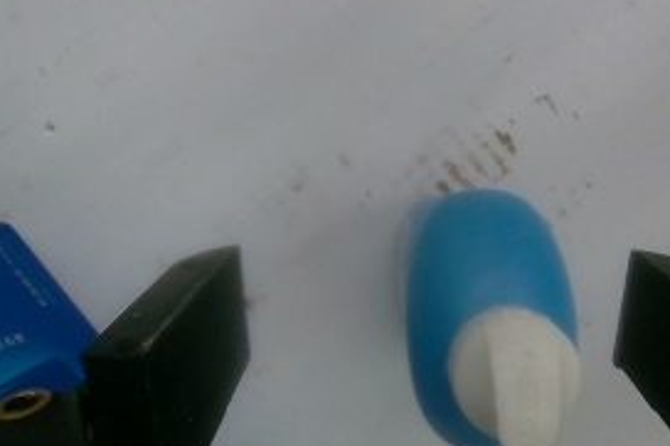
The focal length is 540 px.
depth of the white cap 13.0 centimetres
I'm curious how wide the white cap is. 3.3 centimetres
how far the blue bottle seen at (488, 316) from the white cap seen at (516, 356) 1.5 centimetres
